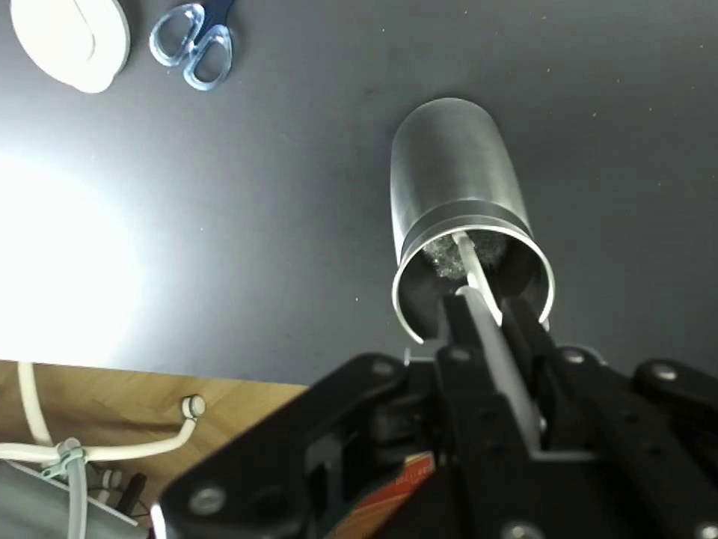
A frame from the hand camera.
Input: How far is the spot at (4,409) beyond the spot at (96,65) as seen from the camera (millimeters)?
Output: 1325
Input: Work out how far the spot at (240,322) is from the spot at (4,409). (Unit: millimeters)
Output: 1583
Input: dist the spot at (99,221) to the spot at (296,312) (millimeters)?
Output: 211
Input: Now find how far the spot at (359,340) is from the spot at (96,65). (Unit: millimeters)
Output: 351
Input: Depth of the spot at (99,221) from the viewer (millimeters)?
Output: 546
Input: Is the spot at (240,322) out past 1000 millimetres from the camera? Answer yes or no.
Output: No
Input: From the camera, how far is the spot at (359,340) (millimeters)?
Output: 598
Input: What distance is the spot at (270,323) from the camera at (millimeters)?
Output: 596
